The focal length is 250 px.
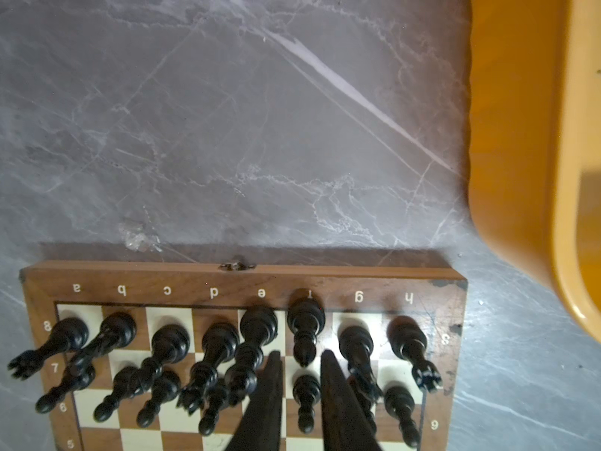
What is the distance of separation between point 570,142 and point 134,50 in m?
0.178

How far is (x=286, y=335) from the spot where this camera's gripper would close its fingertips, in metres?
0.043

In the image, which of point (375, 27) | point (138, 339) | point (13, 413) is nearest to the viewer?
point (375, 27)

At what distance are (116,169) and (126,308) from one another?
0.072 metres

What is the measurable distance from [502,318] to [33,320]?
267mm

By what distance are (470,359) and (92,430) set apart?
0.765ft

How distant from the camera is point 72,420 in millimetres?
157

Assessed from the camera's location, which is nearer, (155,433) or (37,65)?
(37,65)

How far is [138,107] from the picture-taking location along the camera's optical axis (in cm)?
13.3

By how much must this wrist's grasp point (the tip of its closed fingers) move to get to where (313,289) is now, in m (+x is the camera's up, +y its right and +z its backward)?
(0.018, 0.007, -0.037)

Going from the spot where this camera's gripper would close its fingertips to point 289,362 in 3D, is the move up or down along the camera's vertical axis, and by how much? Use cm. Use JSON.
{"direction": "down", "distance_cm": 2.1}

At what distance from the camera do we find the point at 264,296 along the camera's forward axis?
0.440 ft

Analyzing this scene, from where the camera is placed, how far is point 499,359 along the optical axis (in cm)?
15.1

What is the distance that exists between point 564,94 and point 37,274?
0.757ft

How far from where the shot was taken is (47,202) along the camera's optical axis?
0.146m

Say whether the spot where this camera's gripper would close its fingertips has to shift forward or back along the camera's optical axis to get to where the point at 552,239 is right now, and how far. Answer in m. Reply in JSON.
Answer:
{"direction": "back", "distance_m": 0.024}

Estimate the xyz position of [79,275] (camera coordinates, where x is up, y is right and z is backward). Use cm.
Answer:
(-2.5, -12.0, -13.8)

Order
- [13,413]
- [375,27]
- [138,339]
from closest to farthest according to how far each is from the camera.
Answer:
[375,27] → [138,339] → [13,413]

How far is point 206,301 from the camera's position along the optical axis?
0.137 meters

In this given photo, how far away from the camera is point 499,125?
9.6 cm

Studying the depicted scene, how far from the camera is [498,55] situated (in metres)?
0.094

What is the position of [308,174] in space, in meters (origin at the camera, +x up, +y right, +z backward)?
(0.025, 0.004, -0.135)

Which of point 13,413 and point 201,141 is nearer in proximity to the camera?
point 201,141

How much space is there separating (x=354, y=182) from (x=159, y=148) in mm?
107

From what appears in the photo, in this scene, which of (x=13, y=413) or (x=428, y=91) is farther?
(x=13, y=413)

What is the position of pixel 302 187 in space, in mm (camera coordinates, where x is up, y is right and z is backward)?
(19, 1, -137)

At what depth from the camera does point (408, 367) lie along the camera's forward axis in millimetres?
137
